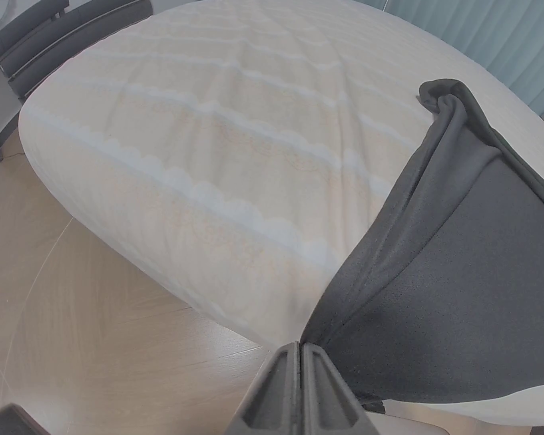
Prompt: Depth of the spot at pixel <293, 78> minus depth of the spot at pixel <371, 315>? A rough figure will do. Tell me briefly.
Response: The spot at pixel <293, 78> is 0.10 meters farther back.

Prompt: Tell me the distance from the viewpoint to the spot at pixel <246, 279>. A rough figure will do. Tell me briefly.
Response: Depth: 0.12 meters.

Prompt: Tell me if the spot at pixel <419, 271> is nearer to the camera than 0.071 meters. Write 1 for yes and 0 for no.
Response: 0

